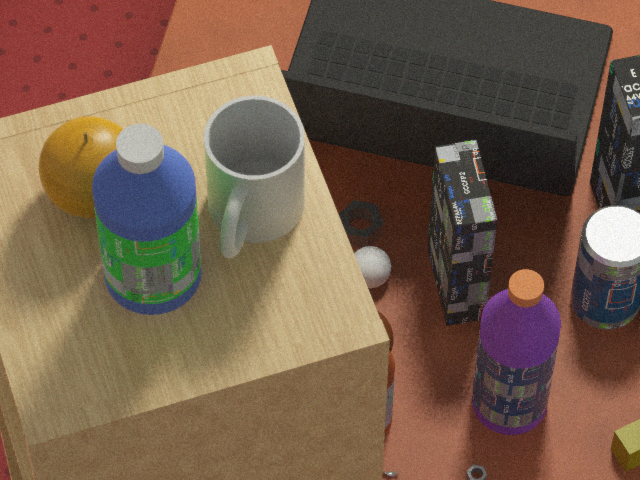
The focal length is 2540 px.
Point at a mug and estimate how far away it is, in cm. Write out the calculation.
Location: (254, 151)
Endpoints: (254, 96), (254, 242)
Span in the image = 242 - 96 = 146 px
Actual span ~ 10.4 cm
Distance = focal length * actual span / span in the image = 2540 * 10.4 / 146 = 180.9 cm
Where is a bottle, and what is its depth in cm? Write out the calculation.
Location: (516, 356)
Endpoints: (478, 347), (555, 356)
Span in the image = sqrt((555 - 478)**2 + (356 - 347)**2) = 78 px
Actual span ~ 6.7 cm
Distance = focal length * actual span / span in the image = 2540 * 6.7 / 78 = 218.2 cm
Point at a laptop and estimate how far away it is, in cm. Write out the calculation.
Location: (452, 71)
Endpoints: (296, 46), (592, 112)
Span in the image = sqrt((592 - 296)**2 + (112 - 46)**2) = 303 px
Actual span ~ 30.2 cm
Distance = focal length * actual span / span in the image = 2540 * 30.2 / 303 = 253.2 cm
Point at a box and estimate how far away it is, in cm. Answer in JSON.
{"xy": [461, 231], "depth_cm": 223.9}
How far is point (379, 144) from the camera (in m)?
2.443
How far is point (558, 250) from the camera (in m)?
2.426
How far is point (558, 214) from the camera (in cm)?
244.7
